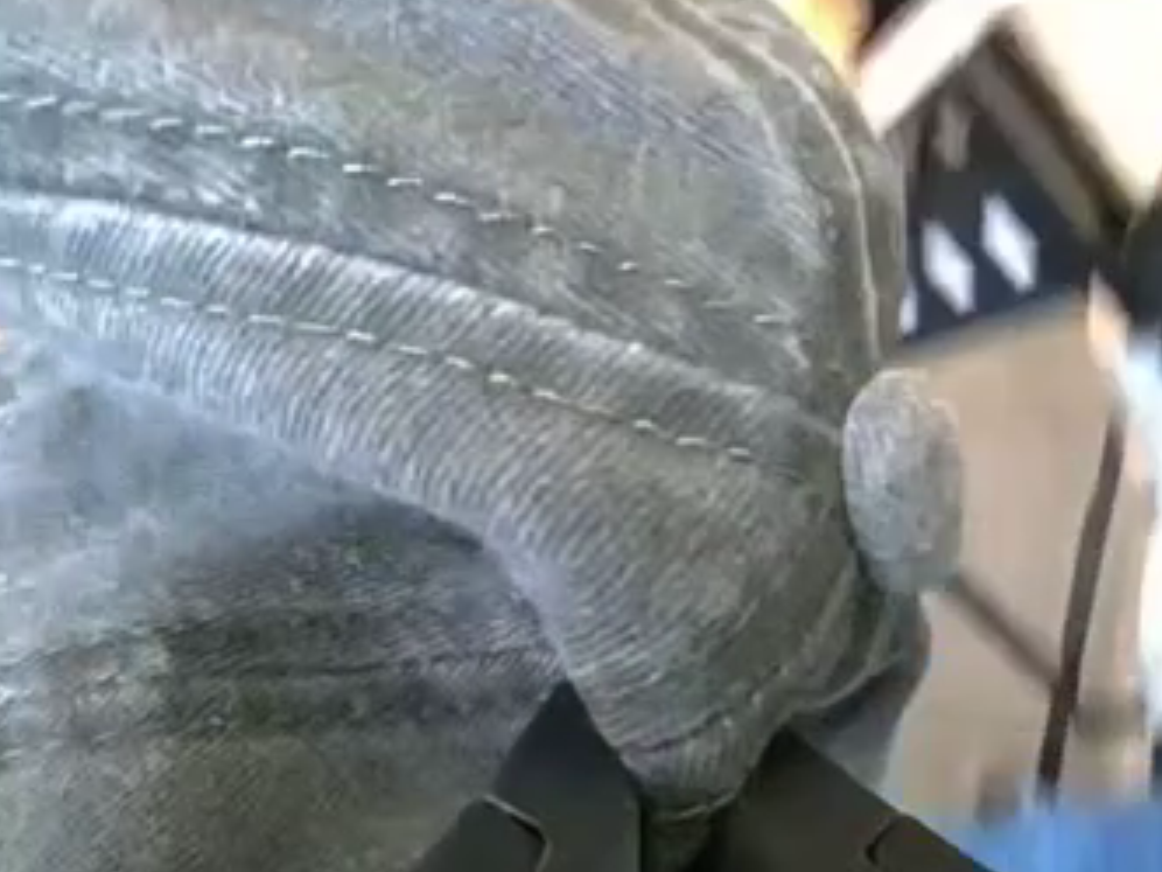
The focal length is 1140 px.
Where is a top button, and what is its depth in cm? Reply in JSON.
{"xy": [901, 467], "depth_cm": 9.4}
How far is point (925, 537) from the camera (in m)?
0.096
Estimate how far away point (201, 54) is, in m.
0.087
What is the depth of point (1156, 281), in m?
0.689
